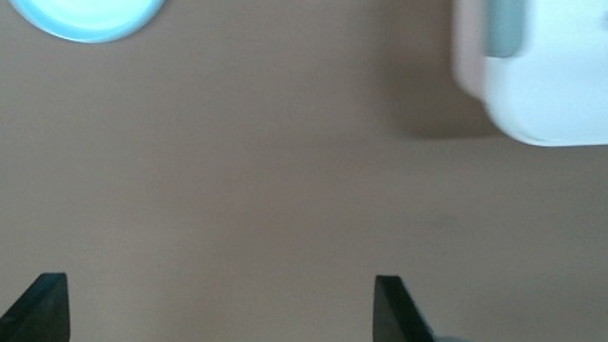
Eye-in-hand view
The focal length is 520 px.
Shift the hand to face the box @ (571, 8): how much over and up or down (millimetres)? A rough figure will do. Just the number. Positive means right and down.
290, -123

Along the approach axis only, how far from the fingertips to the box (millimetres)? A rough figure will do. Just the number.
302

